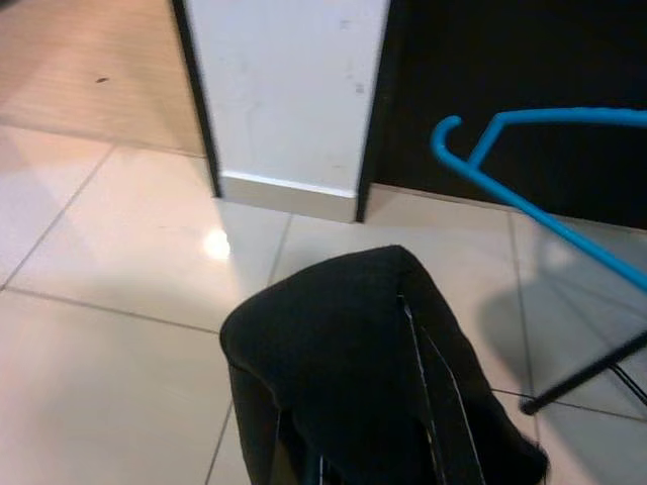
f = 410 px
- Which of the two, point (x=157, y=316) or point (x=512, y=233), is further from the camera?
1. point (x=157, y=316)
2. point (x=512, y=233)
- 2
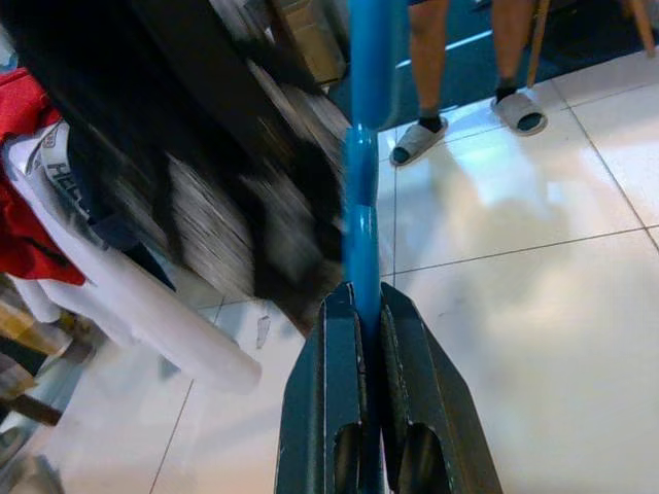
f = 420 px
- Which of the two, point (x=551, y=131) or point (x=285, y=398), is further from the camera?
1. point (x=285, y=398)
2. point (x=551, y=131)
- 2
